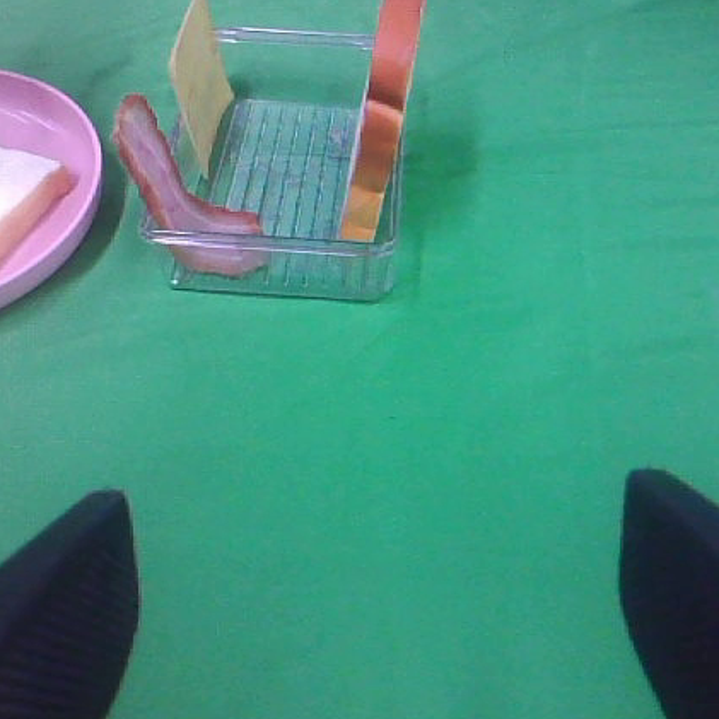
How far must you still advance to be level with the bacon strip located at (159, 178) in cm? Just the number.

34.3

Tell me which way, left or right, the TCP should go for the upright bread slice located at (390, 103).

right

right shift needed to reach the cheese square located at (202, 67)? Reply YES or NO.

NO

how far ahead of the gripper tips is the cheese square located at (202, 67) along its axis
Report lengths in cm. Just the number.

43.7

